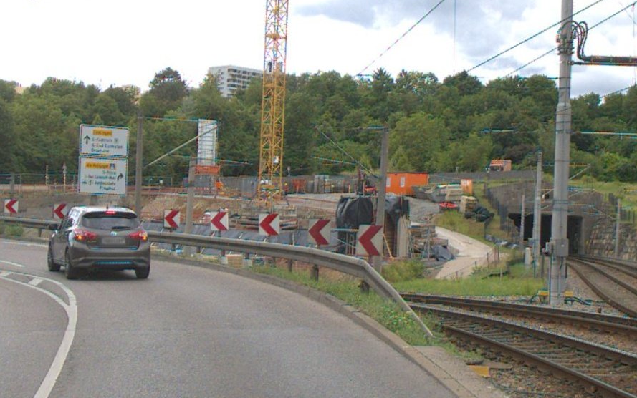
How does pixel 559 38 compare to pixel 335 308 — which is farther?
pixel 559 38

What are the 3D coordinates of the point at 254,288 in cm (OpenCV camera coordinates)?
(-137, 180, 2449)

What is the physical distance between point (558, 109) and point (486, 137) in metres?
2.33

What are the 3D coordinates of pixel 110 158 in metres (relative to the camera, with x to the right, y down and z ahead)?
(-7.28, -1.35, 40.54)

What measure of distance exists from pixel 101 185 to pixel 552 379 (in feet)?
94.4

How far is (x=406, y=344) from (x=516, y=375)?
4.48 feet

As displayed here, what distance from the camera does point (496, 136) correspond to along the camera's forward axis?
3286 cm

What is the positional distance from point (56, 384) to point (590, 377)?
271 inches

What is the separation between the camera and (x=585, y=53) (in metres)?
33.5

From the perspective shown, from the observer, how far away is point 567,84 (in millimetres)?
33079

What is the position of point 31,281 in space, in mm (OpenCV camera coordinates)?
(-6495, 1780, 26190)

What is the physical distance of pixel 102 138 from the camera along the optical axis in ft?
133

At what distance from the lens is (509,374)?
13.9 metres

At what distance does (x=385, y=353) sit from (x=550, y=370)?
6.86ft

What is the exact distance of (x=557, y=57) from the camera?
3310 cm

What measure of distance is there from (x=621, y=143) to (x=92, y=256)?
53.3 ft

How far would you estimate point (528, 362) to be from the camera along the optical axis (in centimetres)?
1528

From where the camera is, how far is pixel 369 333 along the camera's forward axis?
15954 millimetres

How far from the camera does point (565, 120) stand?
33.1m
